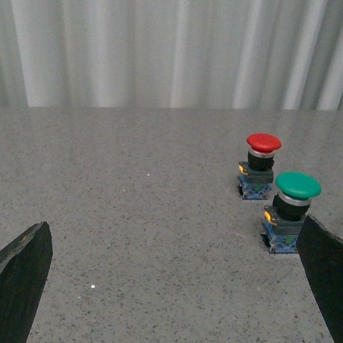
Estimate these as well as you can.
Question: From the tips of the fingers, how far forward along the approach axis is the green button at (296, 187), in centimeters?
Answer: Something like 14.5 centimeters.

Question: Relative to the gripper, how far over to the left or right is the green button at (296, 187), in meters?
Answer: 0.129 meters to the right.

